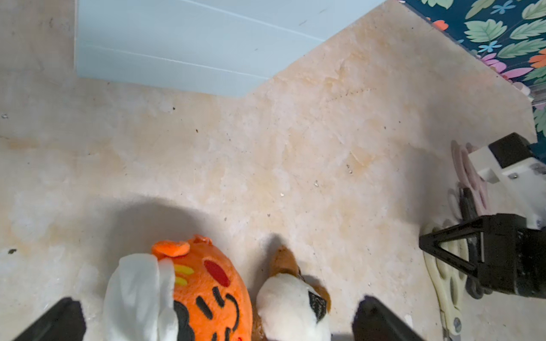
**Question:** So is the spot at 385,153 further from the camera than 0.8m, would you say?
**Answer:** No

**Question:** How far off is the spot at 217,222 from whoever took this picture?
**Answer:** 24cm

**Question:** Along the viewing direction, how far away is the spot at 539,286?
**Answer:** 28cm

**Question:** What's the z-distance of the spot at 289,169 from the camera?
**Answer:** 29cm

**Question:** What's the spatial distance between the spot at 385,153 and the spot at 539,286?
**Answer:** 17cm

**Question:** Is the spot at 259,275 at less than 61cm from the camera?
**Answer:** Yes

